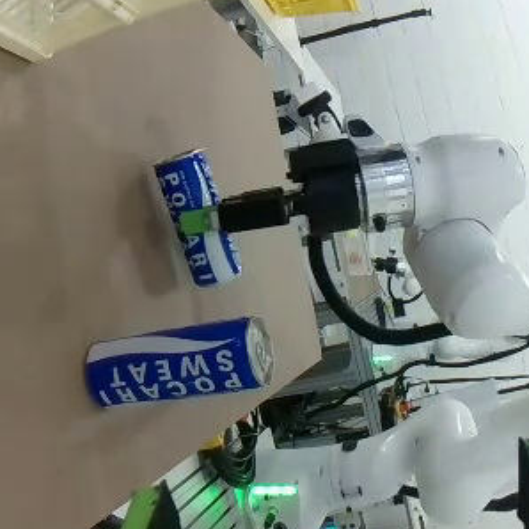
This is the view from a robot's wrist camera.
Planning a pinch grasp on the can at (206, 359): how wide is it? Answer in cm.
4.9 cm

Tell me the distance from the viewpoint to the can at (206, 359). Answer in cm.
The can at (206, 359) sits about 43.0 cm away.

